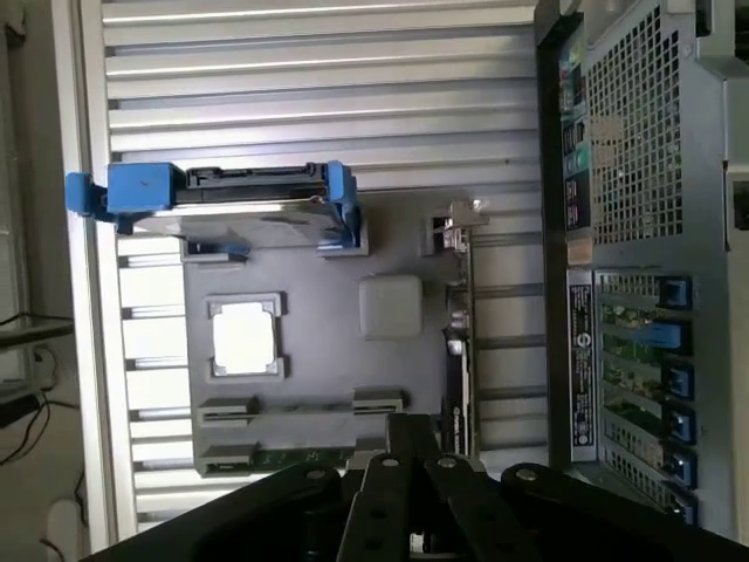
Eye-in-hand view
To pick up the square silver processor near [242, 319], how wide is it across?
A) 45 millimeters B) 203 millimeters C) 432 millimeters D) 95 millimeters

A

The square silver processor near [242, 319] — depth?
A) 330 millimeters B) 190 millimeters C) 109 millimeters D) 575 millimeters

A

